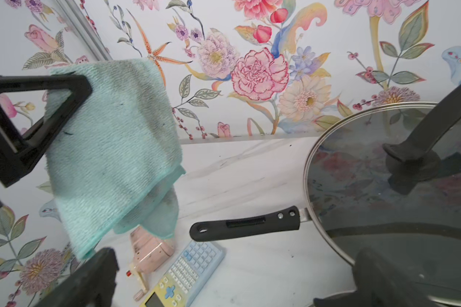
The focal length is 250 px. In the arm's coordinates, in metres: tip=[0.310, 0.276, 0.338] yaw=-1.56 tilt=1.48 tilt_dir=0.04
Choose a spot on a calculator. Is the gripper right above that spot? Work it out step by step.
Calculator: at (170, 298)
Where the gripper would land: below the image
Gap right in the image ≈ -0.244 m
Gap up in the image ≈ 0.156 m
Image right, in the arm's axes = (cos(yaw), sin(yaw)) = (cos(-1.56), sin(-1.56)) = (0.011, -1.000)
Image up, in the arm's axes = (-sin(yaw), cos(yaw)) = (1.000, 0.011)
Move = gap right × image right + gap up × image up = -0.244 × (0.011, -1.000) + 0.156 × (1.000, 0.011) = (0.153, 0.246) m
Goal = tip + move = (0.310, 0.276) + (0.153, 0.246) = (0.463, 0.522) m
Distance to move = √(0.153² + 0.246²) = 0.290 m
Lined up (within 0.02 m)? 0.290 ≥ 0.02, so no
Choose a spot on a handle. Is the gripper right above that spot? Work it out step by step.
Handle: at (282, 220)
Where the gripper would land: below the image
Gap right in the image ≈ -0.016 m
Gap up in the image ≈ 0.185 m
Image right, in the arm's axes = (cos(yaw), sin(yaw)) = (cos(-1.56), sin(-1.56)) = (0.011, -1.000)
Image up, in the arm's axes = (-sin(yaw), cos(yaw)) = (1.000, 0.011)
Move = gap right × image right + gap up × image up = -0.016 × (0.011, -1.000) + 0.185 × (1.000, 0.011) = (0.185, 0.018) m
Goal = tip + move = (0.310, 0.276) + (0.185, 0.018) = (0.495, 0.294) m
Distance to move = √(0.185² + 0.018²) = 0.186 m
Lined up (within 0.02 m)? 0.186 ≥ 0.02, so no
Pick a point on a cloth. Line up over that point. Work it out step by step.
Cloth: at (114, 153)
Where the gripper would land: below the image
Gap right in the image ≈ -0.117 m
Gap up in the image ≈ 0.119 m
Image right, in the arm's axes = (cos(yaw), sin(yaw)) = (cos(-1.56), sin(-1.56)) = (0.011, -1.000)
Image up, in the arm's axes = (-sin(yaw), cos(yaw)) = (1.000, 0.011)
Move = gap right × image right + gap up × image up = -0.117 × (0.011, -1.000) + 0.119 × (1.000, 0.011) = (0.118, 0.118) m
Goal = tip + move = (0.310, 0.276) + (0.118, 0.118) = (0.428, 0.394) m
Distance to move = √(0.118² + 0.118²) = 0.167 m
Lined up already (within 0.02 m)? 0.167 ≥ 0.02, so no
